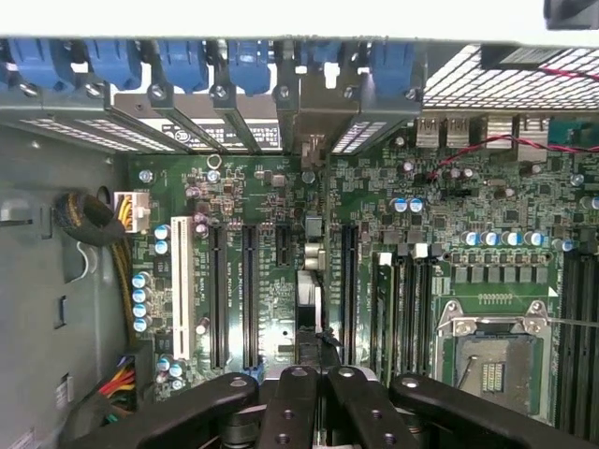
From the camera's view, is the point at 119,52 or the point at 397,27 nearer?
the point at 397,27

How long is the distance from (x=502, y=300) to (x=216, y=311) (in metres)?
0.182

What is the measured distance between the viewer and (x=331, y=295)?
0.231 metres

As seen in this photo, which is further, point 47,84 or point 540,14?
point 47,84

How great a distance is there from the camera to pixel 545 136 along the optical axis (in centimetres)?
20.1

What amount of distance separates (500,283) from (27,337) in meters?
0.255

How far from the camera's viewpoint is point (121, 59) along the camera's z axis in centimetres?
10.3

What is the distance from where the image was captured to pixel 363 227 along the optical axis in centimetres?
23.1

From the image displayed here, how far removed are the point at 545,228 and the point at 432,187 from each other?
3.07 inches

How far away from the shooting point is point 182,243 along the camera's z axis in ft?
0.715

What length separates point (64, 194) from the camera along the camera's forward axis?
0.173 metres

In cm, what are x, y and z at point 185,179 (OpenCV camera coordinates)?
(-6.9, -3.1, 22.6)

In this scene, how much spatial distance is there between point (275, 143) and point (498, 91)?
10.7 cm

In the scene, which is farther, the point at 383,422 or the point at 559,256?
the point at 559,256

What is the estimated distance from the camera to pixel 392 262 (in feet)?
0.736

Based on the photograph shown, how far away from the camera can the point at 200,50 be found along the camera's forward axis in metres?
0.105

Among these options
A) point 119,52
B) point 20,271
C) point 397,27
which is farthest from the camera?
point 20,271

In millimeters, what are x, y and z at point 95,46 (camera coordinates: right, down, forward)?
(-57, -51, 102)

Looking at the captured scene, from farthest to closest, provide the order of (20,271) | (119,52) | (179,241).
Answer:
(179,241) > (20,271) > (119,52)

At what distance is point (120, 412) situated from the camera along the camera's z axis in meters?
0.199

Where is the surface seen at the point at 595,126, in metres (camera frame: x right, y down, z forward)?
(0.177, -0.061, 0.217)

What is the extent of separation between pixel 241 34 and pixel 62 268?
0.151m

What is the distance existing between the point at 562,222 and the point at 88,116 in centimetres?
26.6
